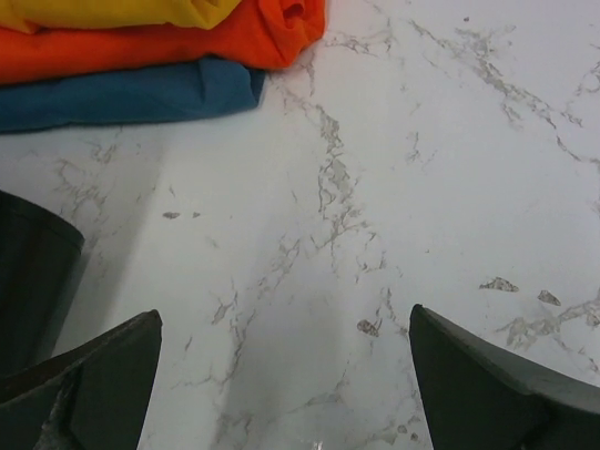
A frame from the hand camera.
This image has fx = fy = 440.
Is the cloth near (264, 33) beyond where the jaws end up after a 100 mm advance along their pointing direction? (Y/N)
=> Y.
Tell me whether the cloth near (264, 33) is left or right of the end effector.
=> left
